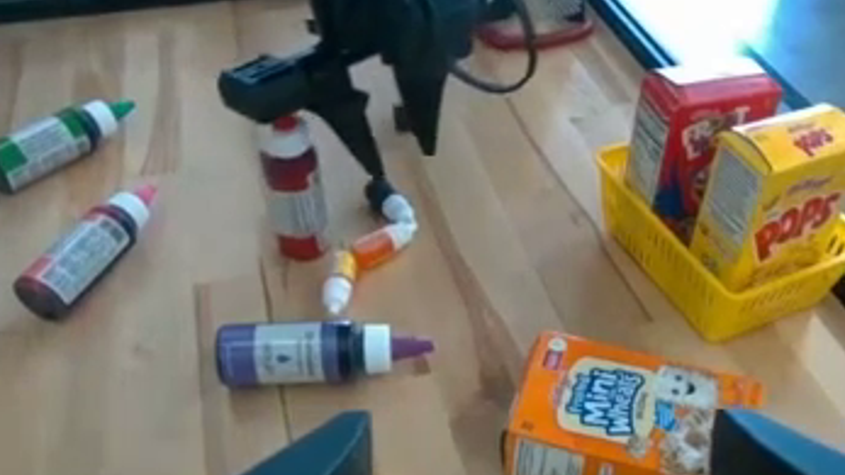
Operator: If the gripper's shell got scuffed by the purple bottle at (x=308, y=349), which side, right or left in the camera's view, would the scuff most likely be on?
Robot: left
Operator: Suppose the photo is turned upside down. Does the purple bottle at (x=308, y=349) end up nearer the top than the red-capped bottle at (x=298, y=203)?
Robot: yes
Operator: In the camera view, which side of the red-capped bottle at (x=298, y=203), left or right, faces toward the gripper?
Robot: right
